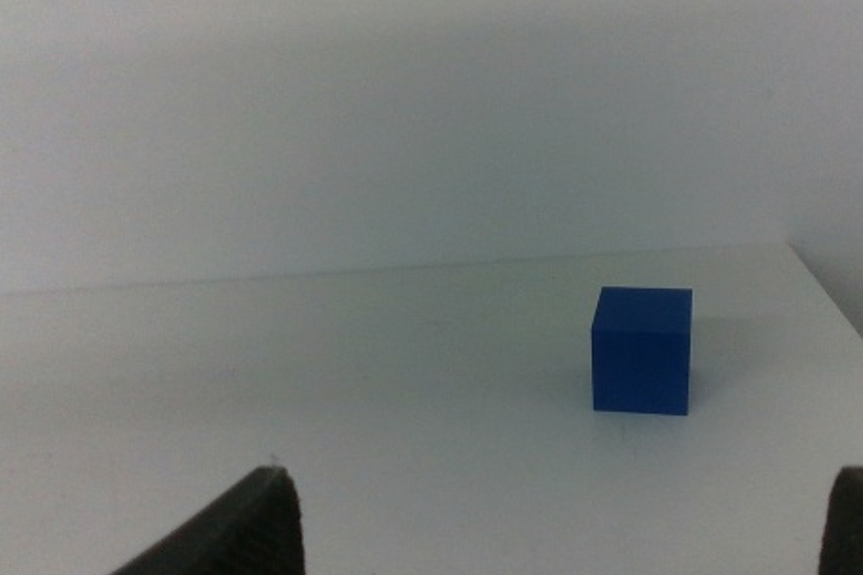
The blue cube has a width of 5.0 cm.
